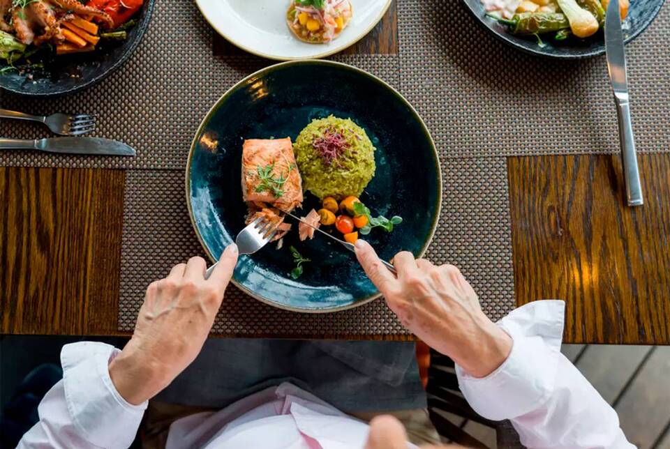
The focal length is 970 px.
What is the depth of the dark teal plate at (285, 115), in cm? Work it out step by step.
Edge pixels: (185, 185), (441, 185)
Real size ≈ 28.3 cm
Apparent size = 441 - 185 = 256 px
Distance = focal length · real size / apparent size = 970 · 28.3 / 256 = 107.2 cm
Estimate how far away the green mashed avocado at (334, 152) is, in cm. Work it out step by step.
Edge pixels: (336, 117), (336, 199)
Real size ≈ 8.9 cm
Apparent size = 199 - 117 = 82 px
Distance = focal length · real size / apparent size = 970 · 8.9 / 82 = 105.3 cm
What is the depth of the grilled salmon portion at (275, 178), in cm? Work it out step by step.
Edge pixels: (286, 137), (286, 210)
Real size ≈ 7.9 cm
Apparent size = 210 - 137 = 73 px
Distance = focal length · real size / apparent size = 970 · 7.9 / 73 = 105.0 cm
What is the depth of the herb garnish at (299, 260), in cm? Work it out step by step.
Edge pixels: (293, 246), (295, 279)
Real size ≈ 3.7 cm
Apparent size = √((295 - 293)² + (279 - 246)²) = 33 px
Distance = focal length · real size / apparent size = 970 · 3.7 / 33 = 108.8 cm
